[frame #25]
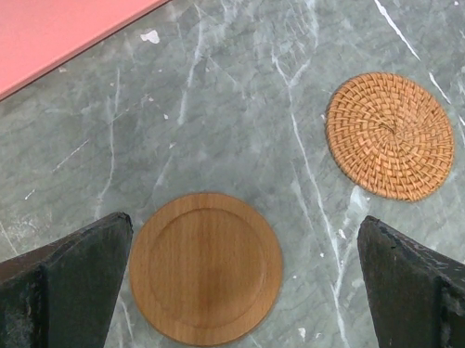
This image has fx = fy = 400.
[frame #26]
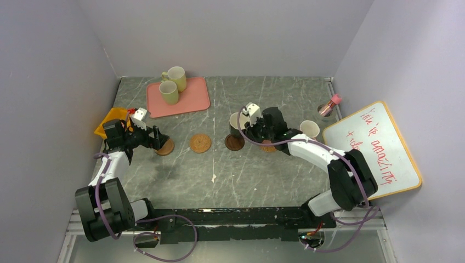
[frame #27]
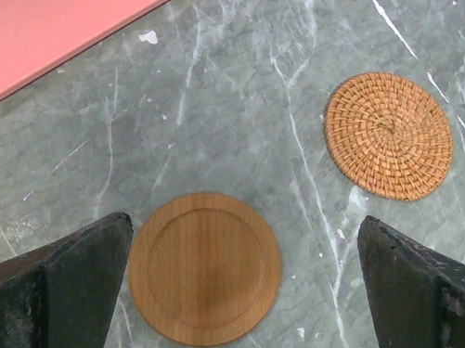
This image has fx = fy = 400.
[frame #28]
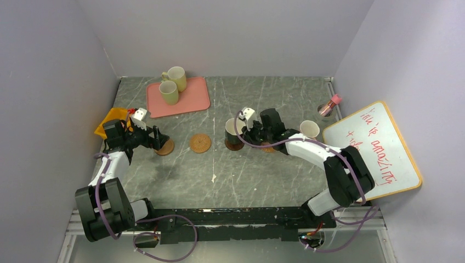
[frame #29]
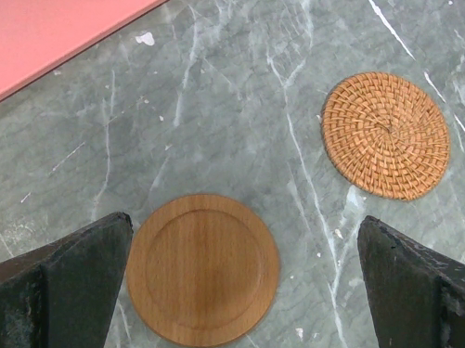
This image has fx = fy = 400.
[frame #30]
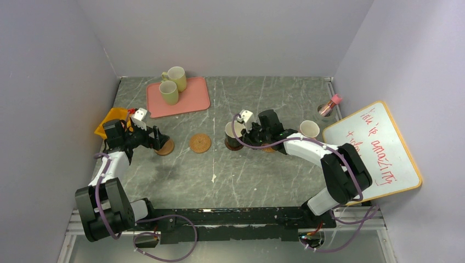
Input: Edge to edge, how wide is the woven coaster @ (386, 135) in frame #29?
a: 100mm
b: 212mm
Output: a
